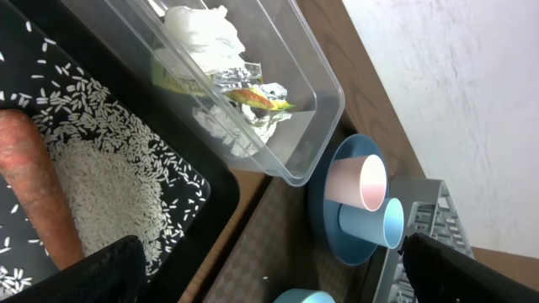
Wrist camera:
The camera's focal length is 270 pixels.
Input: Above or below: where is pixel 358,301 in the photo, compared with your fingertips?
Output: Pixel 358,301 appears below the fingertips in the photo.
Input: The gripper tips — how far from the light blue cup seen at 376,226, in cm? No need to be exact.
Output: It measures 35 centimetres.
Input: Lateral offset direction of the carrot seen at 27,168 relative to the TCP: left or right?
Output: Pretty sure it's left.
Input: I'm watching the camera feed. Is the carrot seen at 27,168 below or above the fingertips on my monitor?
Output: The carrot seen at 27,168 appears above the fingertips in the photo.
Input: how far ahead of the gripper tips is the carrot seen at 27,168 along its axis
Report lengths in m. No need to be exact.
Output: About 0.08 metres, forward only.
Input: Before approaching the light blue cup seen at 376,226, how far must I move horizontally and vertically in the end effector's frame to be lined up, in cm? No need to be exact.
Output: It's 15 centimetres right and 20 centimetres down.
